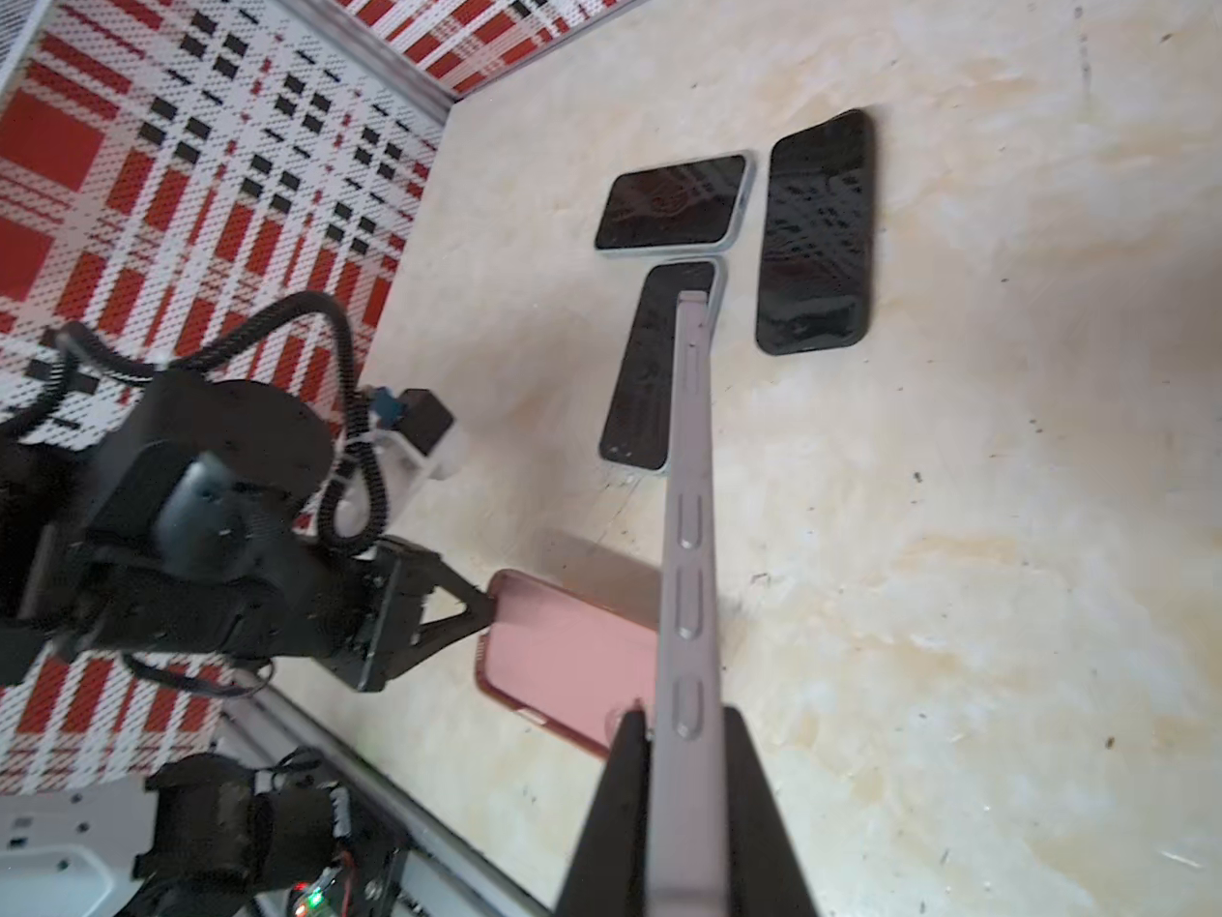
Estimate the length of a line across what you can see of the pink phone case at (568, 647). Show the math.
Real span ≈ 8.0 cm
Edge pixels: (534, 722), (589, 603)
Span in pixels = √((589 − 534)² + (722 − 603)²) = 131 px
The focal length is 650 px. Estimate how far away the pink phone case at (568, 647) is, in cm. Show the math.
Depth = focal length × real span / span in pixels = 650 × 8.0 / 131 = 39.7 cm
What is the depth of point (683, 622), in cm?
8.6
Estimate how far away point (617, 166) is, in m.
0.598
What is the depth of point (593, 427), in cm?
50.1
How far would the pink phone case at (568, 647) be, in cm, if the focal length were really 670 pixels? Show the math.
Depth = focal length × real span / span in pixels = 670 × 8.0 / 131 = 40.9 cm
